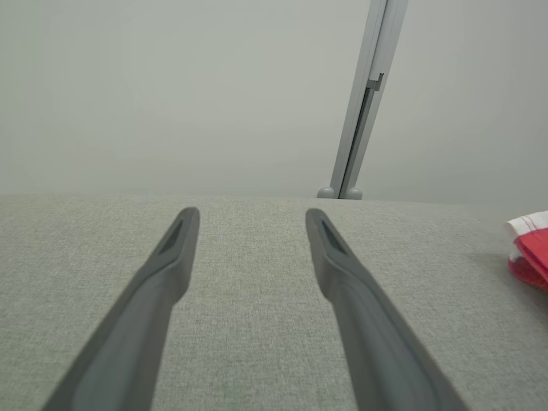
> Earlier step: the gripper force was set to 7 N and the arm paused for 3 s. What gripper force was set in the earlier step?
The gripper force was set to 7 N.
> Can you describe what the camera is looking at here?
Two dark grey gripper fingers reach in over a flat grey surface with a speckled texture. A pale, plain wall or panel stands behind it, with slanted grey metal uprights towards the right. Something red and white that looks like fabric is partly visible at the right edge.
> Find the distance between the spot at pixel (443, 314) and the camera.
21.6 centimeters
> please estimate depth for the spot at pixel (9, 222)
27.6 centimeters
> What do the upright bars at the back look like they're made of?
They look like they're made of metal.
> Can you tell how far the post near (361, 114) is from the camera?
62.3 centimeters
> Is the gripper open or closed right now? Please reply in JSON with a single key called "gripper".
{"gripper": "open"}
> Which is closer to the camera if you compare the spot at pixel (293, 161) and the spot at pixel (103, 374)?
the spot at pixel (103, 374)
